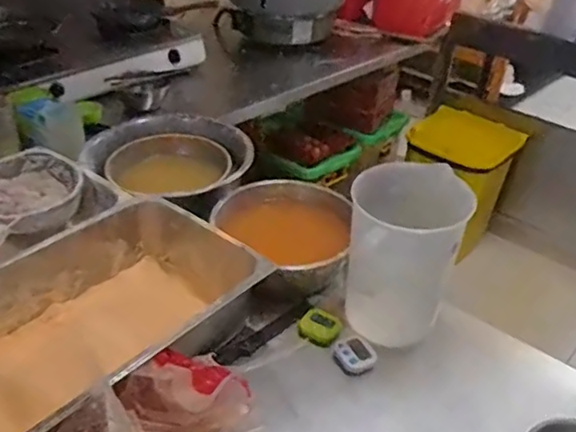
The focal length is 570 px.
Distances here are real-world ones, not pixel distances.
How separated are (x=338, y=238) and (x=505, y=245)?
1.673 metres

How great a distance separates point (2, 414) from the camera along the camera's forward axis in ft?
2.757

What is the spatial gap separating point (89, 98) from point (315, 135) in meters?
0.887

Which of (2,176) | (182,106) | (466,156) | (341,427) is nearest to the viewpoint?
(341,427)

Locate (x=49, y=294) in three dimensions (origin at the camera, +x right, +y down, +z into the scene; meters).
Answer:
(-0.409, 0.135, 0.965)

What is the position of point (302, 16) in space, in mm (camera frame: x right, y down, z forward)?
(46, -678, 1985)

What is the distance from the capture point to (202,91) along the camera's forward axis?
1.892 m

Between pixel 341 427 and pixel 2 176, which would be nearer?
pixel 341 427

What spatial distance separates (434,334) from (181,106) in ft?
3.856

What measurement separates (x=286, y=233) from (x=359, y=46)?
126.6cm

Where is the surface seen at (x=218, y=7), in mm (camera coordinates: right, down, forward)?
(-255, -763, 2131)

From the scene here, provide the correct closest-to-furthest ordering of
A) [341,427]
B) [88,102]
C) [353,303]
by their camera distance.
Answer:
[341,427] < [353,303] < [88,102]

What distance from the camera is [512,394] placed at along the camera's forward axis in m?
0.921

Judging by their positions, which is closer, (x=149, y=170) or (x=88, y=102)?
(x=149, y=170)

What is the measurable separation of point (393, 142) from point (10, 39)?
5.080 ft

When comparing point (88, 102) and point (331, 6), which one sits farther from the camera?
point (331, 6)

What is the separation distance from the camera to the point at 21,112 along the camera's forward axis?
1325mm

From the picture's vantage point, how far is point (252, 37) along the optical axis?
6.654 ft

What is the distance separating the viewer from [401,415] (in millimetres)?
885

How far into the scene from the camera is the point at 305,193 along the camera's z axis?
1190 millimetres

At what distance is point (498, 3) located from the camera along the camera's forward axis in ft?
8.007

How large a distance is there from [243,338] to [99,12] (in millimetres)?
1277

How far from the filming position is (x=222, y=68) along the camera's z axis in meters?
1.903
